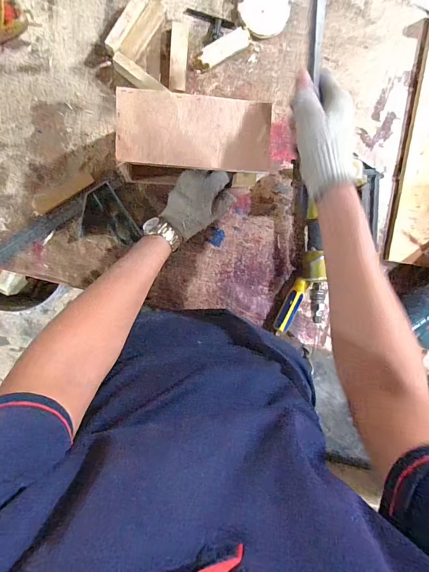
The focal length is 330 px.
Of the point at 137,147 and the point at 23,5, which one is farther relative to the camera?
the point at 23,5

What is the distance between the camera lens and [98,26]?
487mm

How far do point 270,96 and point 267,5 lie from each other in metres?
0.127

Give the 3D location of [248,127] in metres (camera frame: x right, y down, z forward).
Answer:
(0.042, -0.201, 0.418)

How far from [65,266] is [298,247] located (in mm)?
382

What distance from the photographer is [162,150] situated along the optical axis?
1.345ft

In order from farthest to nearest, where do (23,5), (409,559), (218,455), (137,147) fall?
(23,5) → (137,147) → (218,455) → (409,559)

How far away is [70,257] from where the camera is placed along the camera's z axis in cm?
51.8

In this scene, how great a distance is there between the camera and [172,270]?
0.540 meters

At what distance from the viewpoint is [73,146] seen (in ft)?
1.640

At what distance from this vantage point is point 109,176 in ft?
1.651

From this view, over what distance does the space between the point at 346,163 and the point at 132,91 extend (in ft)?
0.873

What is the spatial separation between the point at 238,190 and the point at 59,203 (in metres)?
0.272

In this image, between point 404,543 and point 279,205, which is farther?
point 279,205

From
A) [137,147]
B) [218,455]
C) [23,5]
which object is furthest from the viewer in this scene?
[23,5]

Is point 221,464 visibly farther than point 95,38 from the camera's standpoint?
No

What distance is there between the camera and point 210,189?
46.1 centimetres

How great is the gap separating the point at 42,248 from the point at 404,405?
52.1 centimetres

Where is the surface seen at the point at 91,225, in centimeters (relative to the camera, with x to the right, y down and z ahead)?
(-19.1, -9.3, 51.2)

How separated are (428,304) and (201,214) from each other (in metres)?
0.387

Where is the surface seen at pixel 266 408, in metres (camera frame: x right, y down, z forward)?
(0.050, 0.118, 0.319)

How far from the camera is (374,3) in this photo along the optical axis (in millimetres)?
537

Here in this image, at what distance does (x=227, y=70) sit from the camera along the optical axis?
51.7 cm
